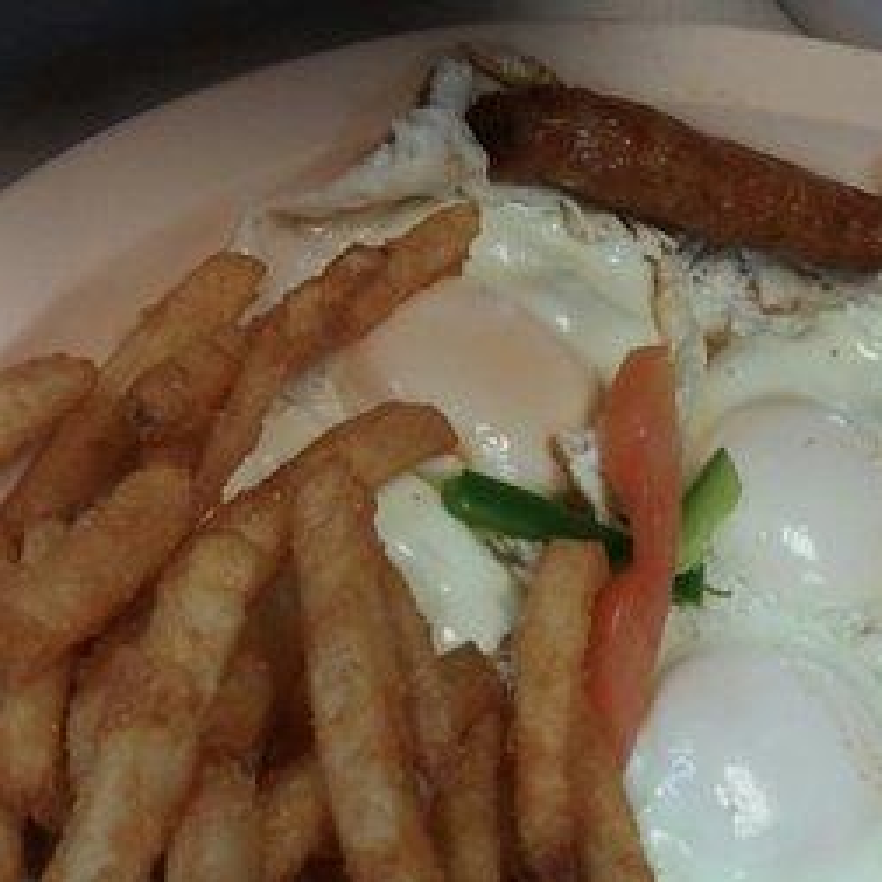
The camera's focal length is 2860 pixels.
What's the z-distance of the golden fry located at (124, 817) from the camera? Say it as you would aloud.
forty-four centimetres
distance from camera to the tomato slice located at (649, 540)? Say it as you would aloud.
fifty-four centimetres
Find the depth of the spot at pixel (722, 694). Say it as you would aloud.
fifty-four centimetres
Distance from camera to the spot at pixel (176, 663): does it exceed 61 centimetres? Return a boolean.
false
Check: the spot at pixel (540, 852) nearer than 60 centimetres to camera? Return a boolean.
true
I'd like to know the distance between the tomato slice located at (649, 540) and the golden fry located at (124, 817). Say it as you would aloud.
fourteen centimetres
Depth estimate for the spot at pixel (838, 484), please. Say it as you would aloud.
fifty-seven centimetres
